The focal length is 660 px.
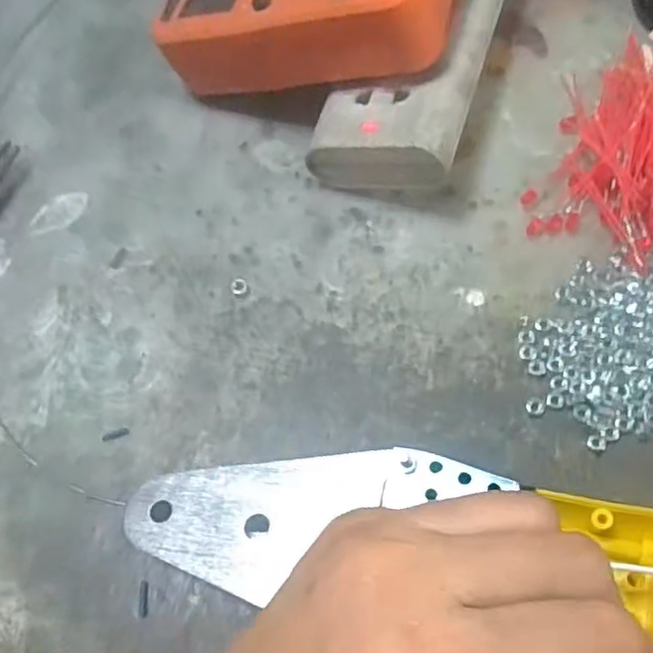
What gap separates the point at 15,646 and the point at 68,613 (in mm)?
20

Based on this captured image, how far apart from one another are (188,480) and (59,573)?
0.061m

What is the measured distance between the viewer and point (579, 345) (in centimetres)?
25.9

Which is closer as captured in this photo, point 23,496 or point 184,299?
point 23,496

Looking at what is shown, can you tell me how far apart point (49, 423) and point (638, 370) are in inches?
9.24

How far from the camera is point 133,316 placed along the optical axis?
29.1 centimetres

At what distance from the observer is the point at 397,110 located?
0.277 metres

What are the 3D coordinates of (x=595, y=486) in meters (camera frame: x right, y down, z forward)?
(0.104, 0.063, 0.239)

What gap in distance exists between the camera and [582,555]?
0.439 ft

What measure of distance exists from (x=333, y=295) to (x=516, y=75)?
14.3 centimetres

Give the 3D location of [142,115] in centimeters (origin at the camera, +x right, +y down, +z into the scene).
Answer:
(-8.3, -9.4, 33.9)

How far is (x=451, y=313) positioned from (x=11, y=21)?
26.6 centimetres

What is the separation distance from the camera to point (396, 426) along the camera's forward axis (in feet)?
0.844

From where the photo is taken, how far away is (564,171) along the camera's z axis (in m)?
0.297

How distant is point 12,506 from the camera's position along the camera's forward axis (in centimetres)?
26.1

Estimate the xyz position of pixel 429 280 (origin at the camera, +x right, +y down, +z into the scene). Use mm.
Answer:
(46, -17, 284)

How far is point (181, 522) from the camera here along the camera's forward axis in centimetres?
23.4

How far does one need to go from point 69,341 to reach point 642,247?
0.243 meters

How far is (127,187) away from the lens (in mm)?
322

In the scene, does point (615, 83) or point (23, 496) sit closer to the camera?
point (23, 496)
